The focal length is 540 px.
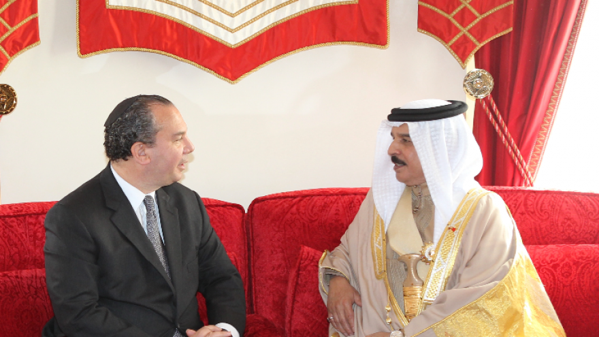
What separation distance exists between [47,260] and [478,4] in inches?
124

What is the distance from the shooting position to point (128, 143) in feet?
7.71

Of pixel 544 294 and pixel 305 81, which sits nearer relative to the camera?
pixel 544 294

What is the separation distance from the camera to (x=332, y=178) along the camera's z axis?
3963mm

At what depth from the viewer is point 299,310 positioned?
2857 millimetres

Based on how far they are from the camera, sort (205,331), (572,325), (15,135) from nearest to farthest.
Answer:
(205,331), (572,325), (15,135)

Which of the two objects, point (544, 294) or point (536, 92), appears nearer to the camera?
point (544, 294)

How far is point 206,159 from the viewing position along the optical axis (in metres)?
3.73

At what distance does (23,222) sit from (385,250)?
188cm

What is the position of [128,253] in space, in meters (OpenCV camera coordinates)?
(-0.74, 0.37, 2.33)

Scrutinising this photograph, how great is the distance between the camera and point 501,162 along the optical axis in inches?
157

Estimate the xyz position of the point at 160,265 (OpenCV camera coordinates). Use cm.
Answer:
(-61, 43, 237)

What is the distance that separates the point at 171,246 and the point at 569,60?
9.94ft

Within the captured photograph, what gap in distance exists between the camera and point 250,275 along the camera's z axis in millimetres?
3191

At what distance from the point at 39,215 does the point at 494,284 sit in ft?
7.54

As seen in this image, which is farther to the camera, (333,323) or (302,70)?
(302,70)

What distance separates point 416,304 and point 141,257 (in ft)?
4.23

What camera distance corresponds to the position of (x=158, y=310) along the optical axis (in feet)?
7.81

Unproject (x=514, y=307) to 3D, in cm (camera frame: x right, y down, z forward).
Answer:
(93, 60, 231)

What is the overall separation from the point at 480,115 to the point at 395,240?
5.60ft

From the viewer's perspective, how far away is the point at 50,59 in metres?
3.45

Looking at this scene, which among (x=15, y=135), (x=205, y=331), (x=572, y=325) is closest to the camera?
(x=205, y=331)

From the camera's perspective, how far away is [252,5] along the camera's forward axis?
3588mm
